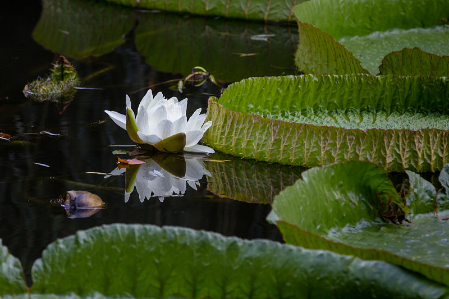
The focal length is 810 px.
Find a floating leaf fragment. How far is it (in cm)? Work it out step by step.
Pixel: (130, 161)
Opposite edges: (118, 160), (144, 162)
Span in the image = √((144 − 118)² + (162 − 160)²) = 26 px
True span ≈ 5.7 cm
Depth = focal length × true span ÷ span in the image = 810 × 5.7 ÷ 26 = 177.6 cm
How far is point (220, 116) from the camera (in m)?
1.821
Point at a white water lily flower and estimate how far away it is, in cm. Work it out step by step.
Pixel: (164, 124)
Opposite edges: (104, 110), (213, 150)
Span in the image = √((213 − 104)² + (150 − 110)²) = 116 px
True span ≈ 25.8 cm
Depth = focal length × true span ÷ span in the image = 810 × 25.8 ÷ 116 = 180.2 cm
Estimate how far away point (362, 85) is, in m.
1.955
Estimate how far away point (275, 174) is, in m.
1.766
